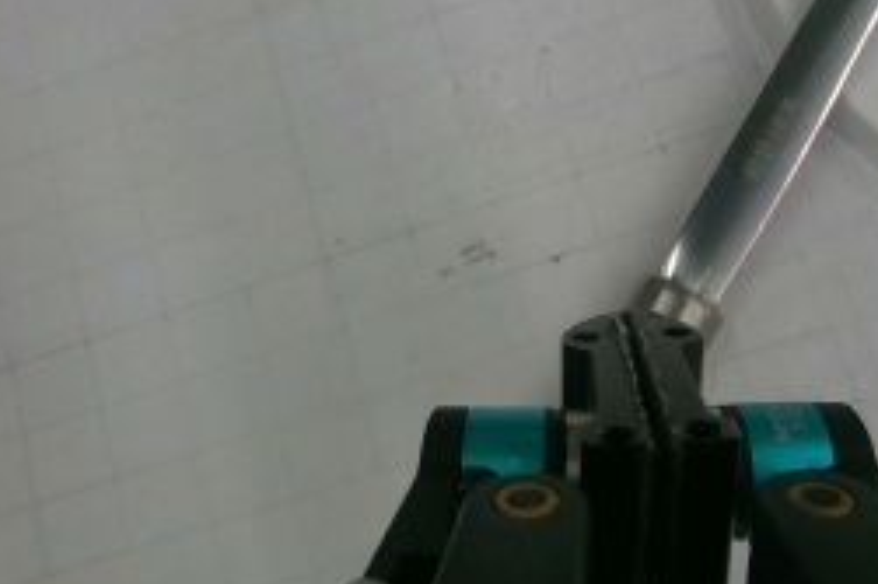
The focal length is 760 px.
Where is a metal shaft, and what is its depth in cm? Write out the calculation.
Pixel: (764, 159)
Edges: (755, 104), (813, 138)
Span in pixels = sqrt((813 - 755)^2 + (138 - 104)^2) = 67 px
Actual span: about 1.6 cm
Distance = focal length * actual span / span in pixels = 760 * 1.6 / 67 = 18.1 cm
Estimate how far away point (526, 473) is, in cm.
6.9
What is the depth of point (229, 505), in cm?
19.9
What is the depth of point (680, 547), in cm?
7.4
